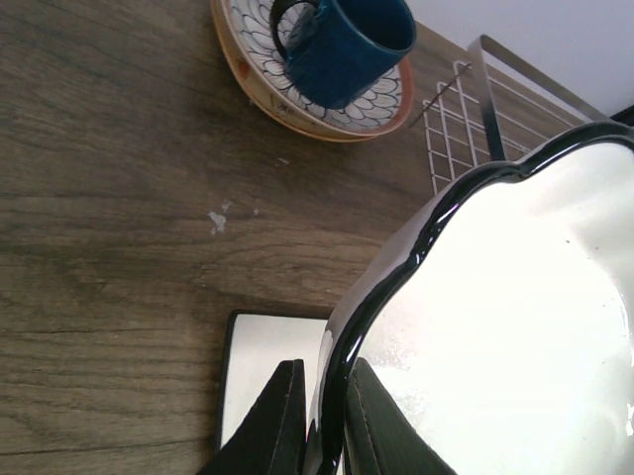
Tell me whether the spot at pixel 98,358 is closer to the camera than the spot at pixel 99,75.
[A] No
[B] Yes
-> B
Say the depth of the mug @ 342,45.
[A] 157 millimetres
[B] 289 millimetres
-> B
Checking: how far is the spot at pixel 98,358 from the mug @ 342,45?
[A] 266 millimetres
[B] 149 millimetres
[C] 848 millimetres
[D] 475 millimetres
-> A
From the camera's point of view, is the spot at pixel 293,427 or the spot at pixel 233,149 farther away?
[A] the spot at pixel 233,149
[B] the spot at pixel 293,427
-> A
Depth estimate for the spot at pixel 349,404, please.
[A] 71 millimetres
[B] 105 millimetres
-> A
Camera distance of the spot at pixel 549,347?
[A] 239 millimetres
[B] 120 millimetres
[C] 31 millimetres
[D] 61 millimetres
-> B
What's the depth of the spot at pixel 329,435 in this frame?
[A] 39 millimetres
[B] 71 millimetres
[C] 132 millimetres
-> B
From the spot at pixel 549,347, how far is the spot at pixel 233,149?
[A] 264 millimetres
[B] 417 millimetres
-> A
